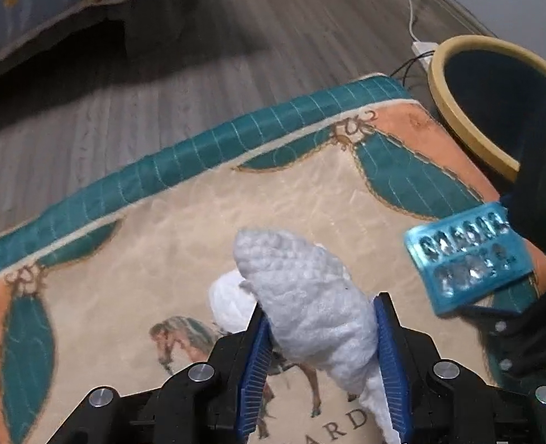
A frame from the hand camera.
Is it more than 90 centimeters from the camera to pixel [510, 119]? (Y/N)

N.

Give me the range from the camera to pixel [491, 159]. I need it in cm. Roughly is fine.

26 centimeters.

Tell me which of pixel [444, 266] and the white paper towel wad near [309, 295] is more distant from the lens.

Pixel [444, 266].

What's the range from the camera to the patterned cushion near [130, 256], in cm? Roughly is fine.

26 centimeters.

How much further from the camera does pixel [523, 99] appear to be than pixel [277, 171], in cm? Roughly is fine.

10 centimeters.

